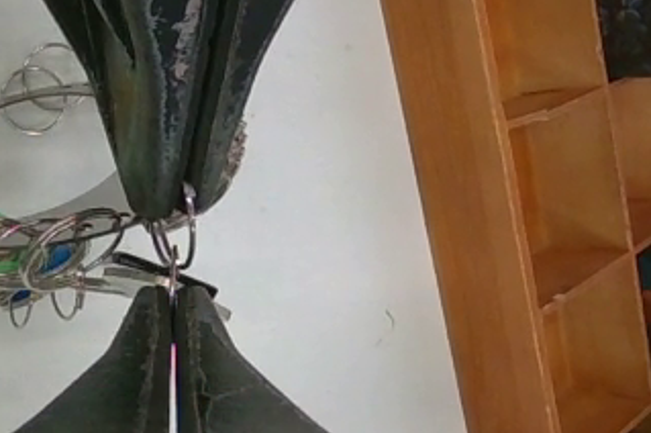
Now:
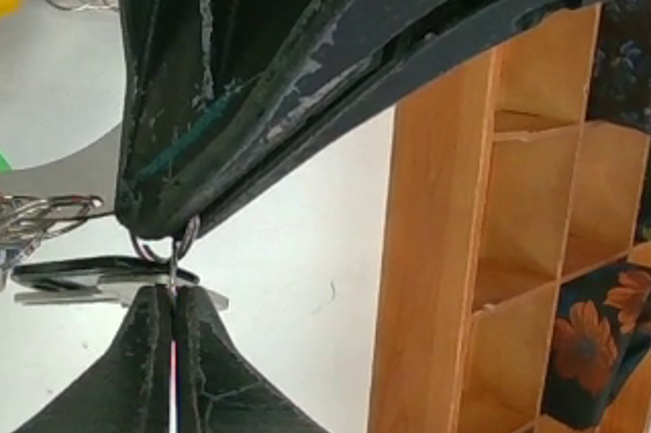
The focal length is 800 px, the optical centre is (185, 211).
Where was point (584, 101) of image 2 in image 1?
[602, 63]
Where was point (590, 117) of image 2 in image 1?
[614, 77]
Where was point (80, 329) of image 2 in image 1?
hidden
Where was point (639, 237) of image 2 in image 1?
out of view
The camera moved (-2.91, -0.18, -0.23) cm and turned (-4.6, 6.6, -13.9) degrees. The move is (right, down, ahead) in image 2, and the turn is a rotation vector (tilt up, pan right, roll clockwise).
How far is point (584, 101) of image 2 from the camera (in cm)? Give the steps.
In image 1: (602, 63)
Lens distortion: small
With the camera's turn undone = (602, 63) rotated by (4.6, -6.6, 13.9) degrees = (526, 96)
Disparity in x = 526 − 584 = -58 px
Pixels from centre = 526 − 185 = 341 px
Depth = (focal length × move right − pixels from centre × move ahead) / disparity = (800 × (-2.91) − 341 × (-0.23)) / (-58) = (-2328 − (-78.43)) / (-58) = -2249.57 / (-58) = 38.8 cm
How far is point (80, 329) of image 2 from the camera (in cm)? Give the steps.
In image 1: hidden, so can't triangulate
Depth ≈ 29.3 cm
